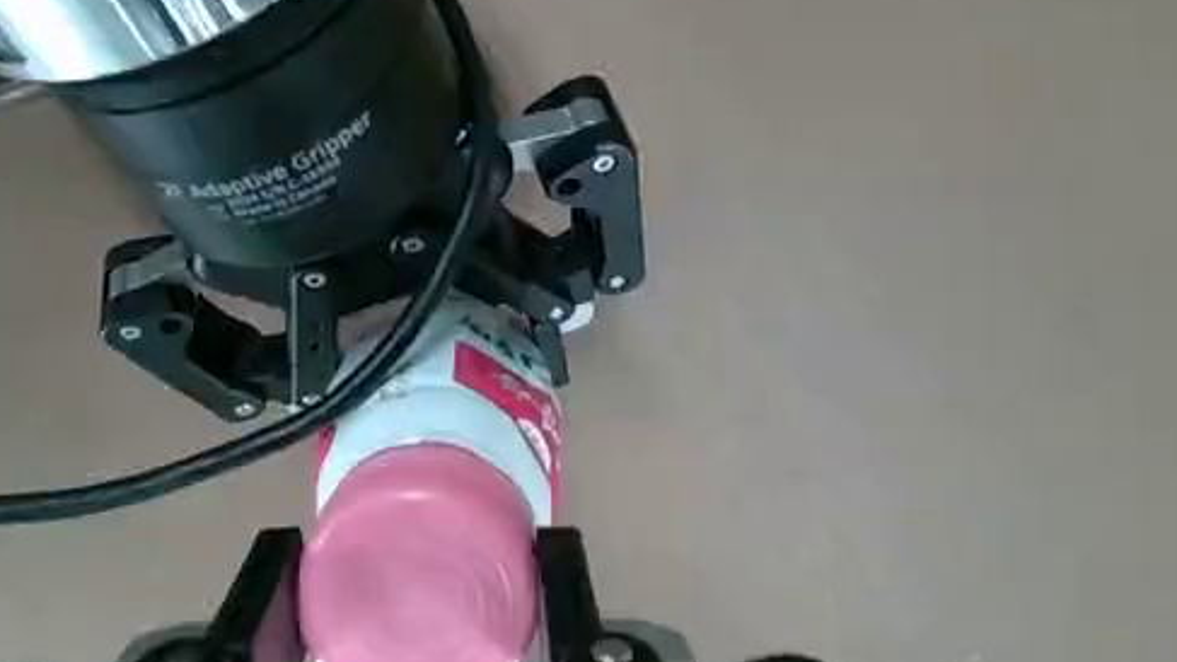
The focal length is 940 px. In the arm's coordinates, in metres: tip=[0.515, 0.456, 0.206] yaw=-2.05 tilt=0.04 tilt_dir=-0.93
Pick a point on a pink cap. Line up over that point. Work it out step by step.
Pink cap: at (419, 600)
Going straight down, the gripper lands at: (425, 565)
Offset right in the image ≈ 0.000 m
Offset up in the image ≈ -0.001 m
Image right, in the arm's axes = (cos(yaw), sin(yaw)) = (cos(-2.05), sin(-2.05)) = (-0.461, -0.887)
Image up, in the arm's axes = (-sin(yaw), cos(yaw)) = (0.887, -0.461)
Move = offset right × image right + offset up × image up = 0.000 × (-0.461, -0.887) + (-0.001) × (0.887, -0.461) = (-0.001, 0.000) m
Target = tip + move = (0.515, 0.456) + (-0.001, 0.000) = (0.514, 0.456) m
Length of the move = √((-0.001)² + 0.000²) = 0.001 m
Already lined up (within 0.02 m)? 0.001 < 0.02, so yes
